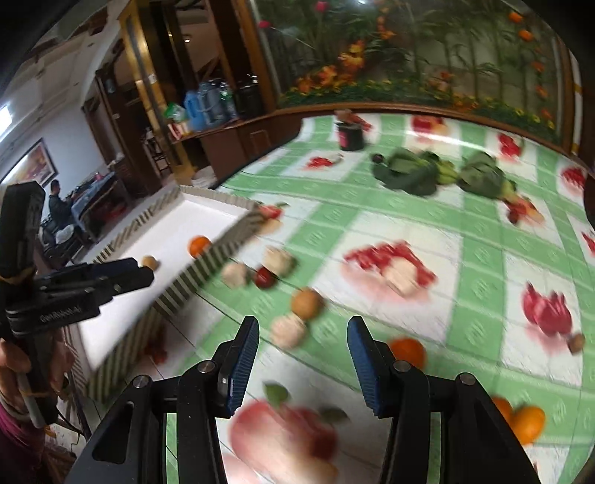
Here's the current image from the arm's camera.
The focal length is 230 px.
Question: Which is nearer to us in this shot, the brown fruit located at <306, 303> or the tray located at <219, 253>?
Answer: The brown fruit, by the look of it.

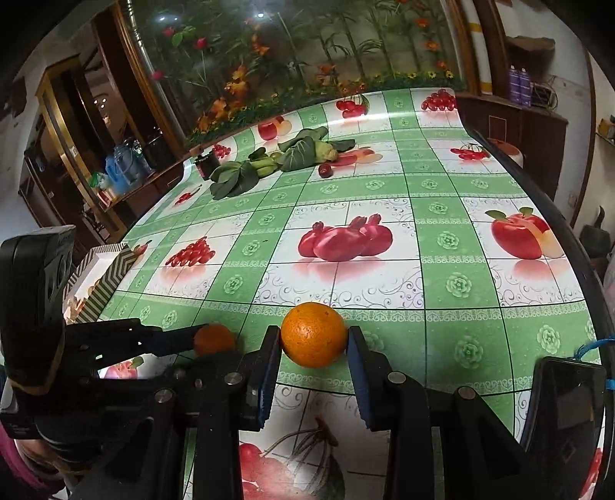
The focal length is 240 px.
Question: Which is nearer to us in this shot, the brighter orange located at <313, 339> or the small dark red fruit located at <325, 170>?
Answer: The brighter orange, by the look of it.

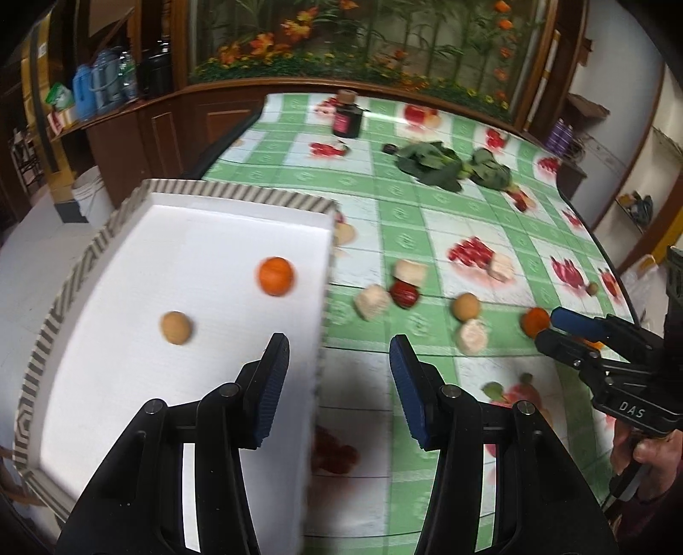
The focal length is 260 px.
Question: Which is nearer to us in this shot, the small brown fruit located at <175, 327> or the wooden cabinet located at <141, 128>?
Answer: The small brown fruit, by the look of it.

